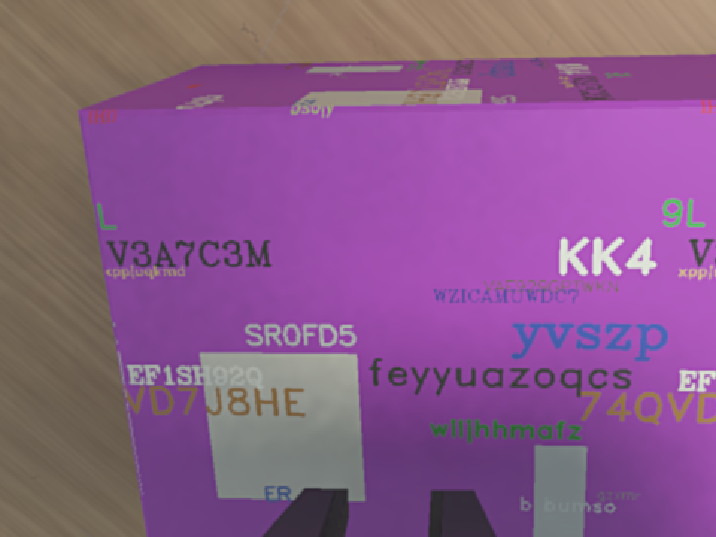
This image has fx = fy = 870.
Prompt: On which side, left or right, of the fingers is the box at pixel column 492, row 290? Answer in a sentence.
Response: Aligning the TCP with the box at pixel column 492, row 290 requires a shift to the right.

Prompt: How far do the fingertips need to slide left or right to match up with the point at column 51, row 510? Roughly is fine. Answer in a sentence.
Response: Lining my fingers up with the point at column 51, row 510 takes a sideways move of 9 centimetres to the left.

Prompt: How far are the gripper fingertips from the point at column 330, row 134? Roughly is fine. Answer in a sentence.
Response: The point at column 330, row 134 is located 5 centimetres from the end effector's fingertips.

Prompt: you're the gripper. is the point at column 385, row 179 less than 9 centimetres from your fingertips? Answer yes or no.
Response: Yes

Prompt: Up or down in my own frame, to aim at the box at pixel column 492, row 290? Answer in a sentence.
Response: To be aimed dead at the box at pixel column 492, row 290, I should move in my camera view up.

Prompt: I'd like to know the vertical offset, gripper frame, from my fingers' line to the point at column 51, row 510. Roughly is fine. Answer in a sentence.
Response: Relative to where the jaws point in the wrist view, the point at column 51, row 510 is 5 centimetres down.

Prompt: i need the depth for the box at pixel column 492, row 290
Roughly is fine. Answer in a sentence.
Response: The camera depth at the box at pixel column 492, row 290 is 12 centimetres.

